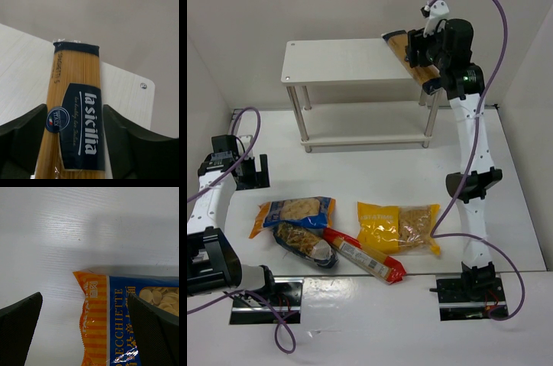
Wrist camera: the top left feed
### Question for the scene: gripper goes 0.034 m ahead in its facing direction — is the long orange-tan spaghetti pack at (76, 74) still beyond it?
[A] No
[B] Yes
B

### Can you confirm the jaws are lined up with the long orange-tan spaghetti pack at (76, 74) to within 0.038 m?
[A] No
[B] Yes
B

